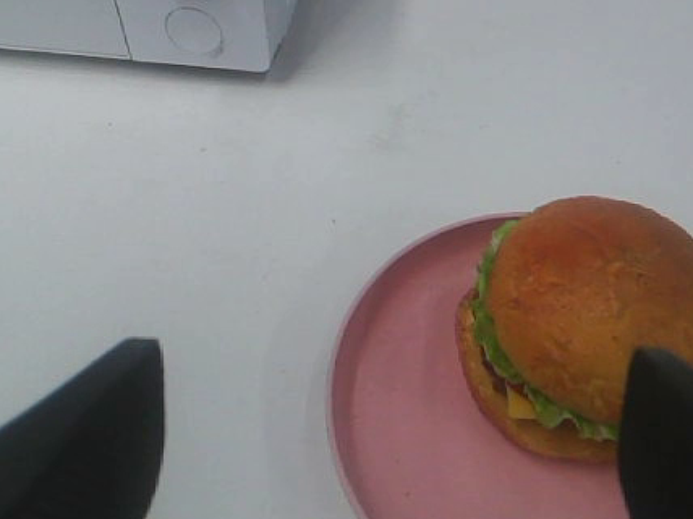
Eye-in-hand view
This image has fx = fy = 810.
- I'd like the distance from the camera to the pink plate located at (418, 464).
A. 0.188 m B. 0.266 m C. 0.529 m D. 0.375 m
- D.
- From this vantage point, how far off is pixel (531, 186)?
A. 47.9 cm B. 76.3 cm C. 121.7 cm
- A.
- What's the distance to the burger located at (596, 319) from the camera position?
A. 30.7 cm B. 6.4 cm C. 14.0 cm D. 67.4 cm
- A.
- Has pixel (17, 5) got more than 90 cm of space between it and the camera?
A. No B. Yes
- A.
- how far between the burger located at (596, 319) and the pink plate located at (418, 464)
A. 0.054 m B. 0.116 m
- B.
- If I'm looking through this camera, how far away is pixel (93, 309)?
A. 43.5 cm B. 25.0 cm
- A.
